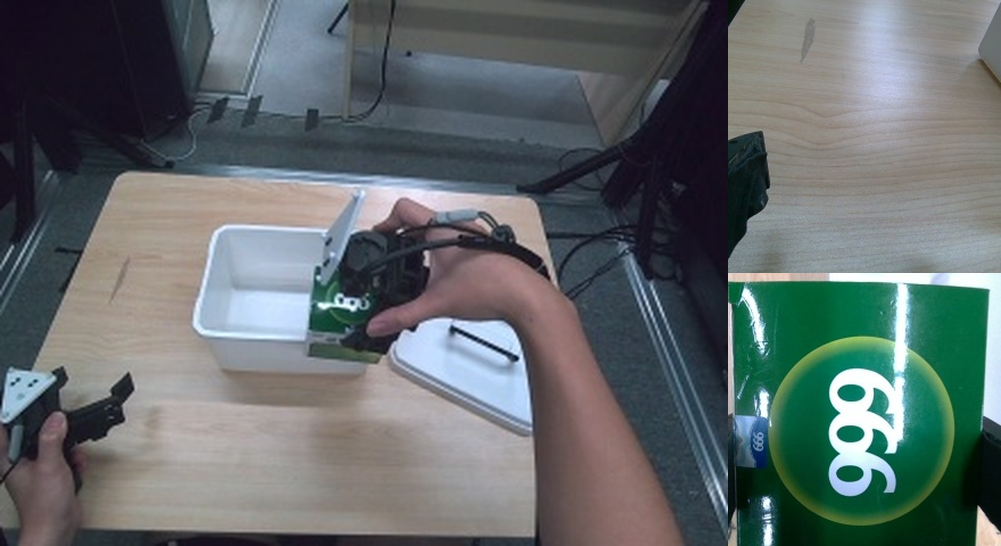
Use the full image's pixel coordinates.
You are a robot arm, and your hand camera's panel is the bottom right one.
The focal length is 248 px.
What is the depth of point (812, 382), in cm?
7.6
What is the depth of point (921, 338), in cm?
7.5
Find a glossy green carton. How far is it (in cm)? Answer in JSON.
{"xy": [858, 358], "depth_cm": 7.5}
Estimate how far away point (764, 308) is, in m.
0.074
